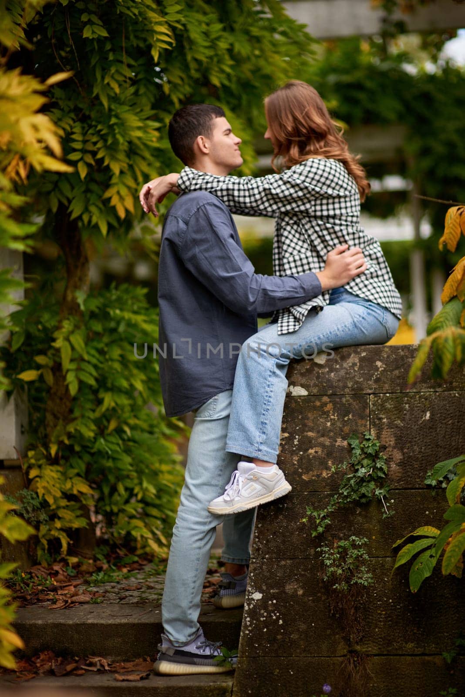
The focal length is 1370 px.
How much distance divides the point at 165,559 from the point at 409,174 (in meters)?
6.81

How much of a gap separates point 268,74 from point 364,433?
2916 mm

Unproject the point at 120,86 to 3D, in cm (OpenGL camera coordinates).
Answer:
(-49, 115, -604)

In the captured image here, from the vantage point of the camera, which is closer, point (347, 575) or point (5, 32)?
point (5, 32)

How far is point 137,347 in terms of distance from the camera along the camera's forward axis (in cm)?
694

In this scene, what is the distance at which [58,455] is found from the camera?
6.65 m

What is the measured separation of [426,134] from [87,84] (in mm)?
6874

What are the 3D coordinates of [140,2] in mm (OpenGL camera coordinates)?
(-363, 1361, -5410)

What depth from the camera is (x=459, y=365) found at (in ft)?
15.4

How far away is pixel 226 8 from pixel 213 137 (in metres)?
1.65

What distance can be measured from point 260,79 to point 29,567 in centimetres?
277

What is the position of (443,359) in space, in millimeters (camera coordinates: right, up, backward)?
(469, -24, -3059)

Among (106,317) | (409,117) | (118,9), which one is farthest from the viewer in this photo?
(409,117)

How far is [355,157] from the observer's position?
217 inches

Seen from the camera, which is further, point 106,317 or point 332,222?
point 106,317

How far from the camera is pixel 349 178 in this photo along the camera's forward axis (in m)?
5.07

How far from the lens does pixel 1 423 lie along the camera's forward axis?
255 inches

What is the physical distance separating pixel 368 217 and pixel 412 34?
3229 mm

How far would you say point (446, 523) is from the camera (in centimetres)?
462

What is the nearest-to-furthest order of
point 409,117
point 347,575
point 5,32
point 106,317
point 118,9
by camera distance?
point 5,32
point 347,575
point 118,9
point 106,317
point 409,117

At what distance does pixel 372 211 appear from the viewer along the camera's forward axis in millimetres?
15437

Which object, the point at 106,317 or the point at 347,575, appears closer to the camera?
the point at 347,575

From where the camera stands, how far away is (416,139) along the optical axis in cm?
1248
